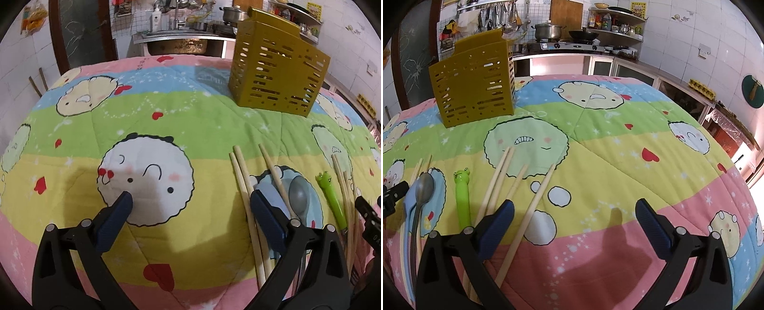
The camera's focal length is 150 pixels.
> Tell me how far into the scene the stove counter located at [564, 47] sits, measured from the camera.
Around 99.7 cm
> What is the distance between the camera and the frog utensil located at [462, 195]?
Around 11.5 cm
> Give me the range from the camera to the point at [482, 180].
Around 13.8 cm
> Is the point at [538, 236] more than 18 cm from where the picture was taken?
No
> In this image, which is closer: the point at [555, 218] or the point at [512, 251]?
The point at [512, 251]
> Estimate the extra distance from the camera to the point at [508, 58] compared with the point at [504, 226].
Around 8.9 cm
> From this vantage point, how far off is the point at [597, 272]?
Around 8.7 cm
